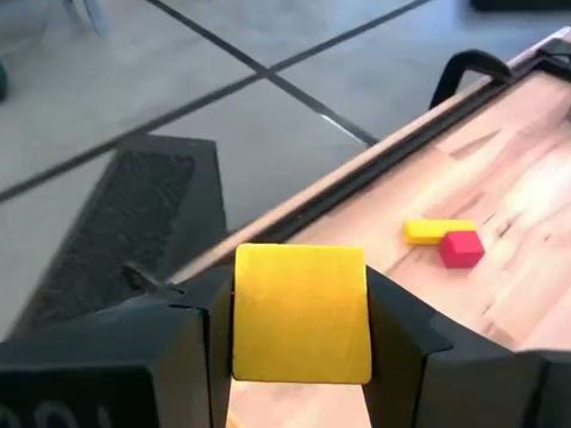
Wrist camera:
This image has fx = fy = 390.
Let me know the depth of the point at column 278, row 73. Approx. 2.24 m
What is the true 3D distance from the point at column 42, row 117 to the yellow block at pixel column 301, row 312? Approx. 2.31 m
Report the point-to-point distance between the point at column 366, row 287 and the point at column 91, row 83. Approx. 2.47 m
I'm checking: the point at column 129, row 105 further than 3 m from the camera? No
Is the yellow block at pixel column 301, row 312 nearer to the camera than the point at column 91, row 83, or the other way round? The yellow block at pixel column 301, row 312
